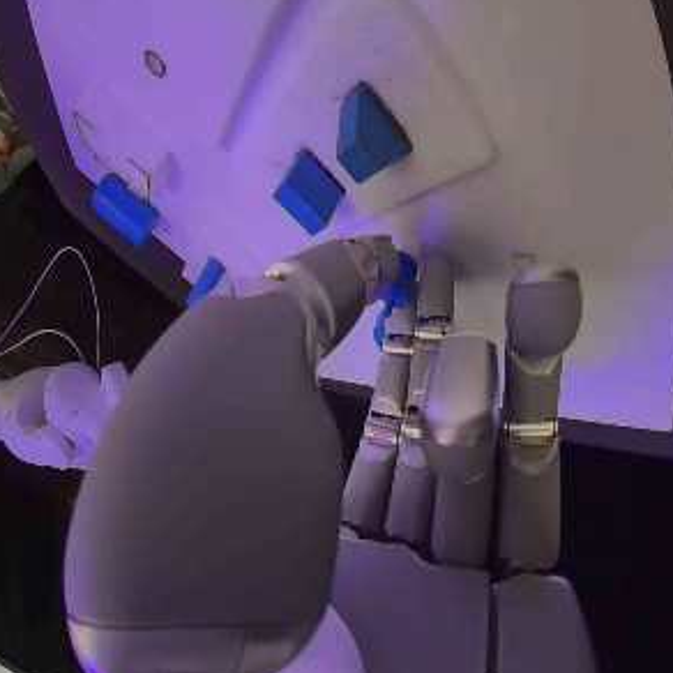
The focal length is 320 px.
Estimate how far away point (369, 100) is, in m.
0.08
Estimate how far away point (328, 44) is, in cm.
7.4
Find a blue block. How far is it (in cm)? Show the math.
Position in the image: (369, 137)
Opposite edges: (344, 104), (386, 167)
Size in pixels = √((386 - 344)² + (167 - 104)²) = 76 px
True size ≈ 2.0 cm
Depth = focal length × true size / size in pixels = 320 × 2.0 / 76 = 8.4 cm
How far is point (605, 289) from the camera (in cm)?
9.1
